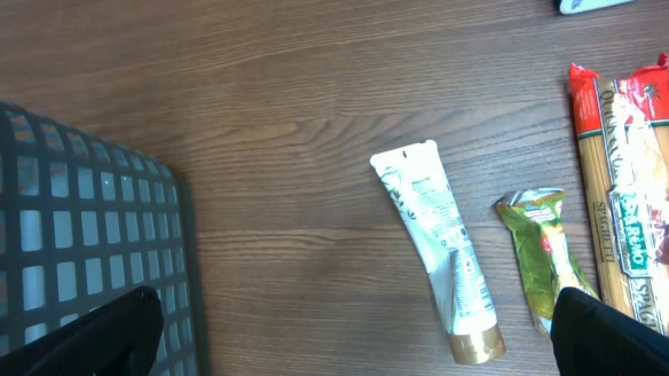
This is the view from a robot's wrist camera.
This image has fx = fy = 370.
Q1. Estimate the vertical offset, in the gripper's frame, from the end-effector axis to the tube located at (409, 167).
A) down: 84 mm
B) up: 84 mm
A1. A

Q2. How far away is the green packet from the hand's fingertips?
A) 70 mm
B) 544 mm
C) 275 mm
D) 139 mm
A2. C

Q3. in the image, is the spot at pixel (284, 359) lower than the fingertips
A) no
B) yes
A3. B

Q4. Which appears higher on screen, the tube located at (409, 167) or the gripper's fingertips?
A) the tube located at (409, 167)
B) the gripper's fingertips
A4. A

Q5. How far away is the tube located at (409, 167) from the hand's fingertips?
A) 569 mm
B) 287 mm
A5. B

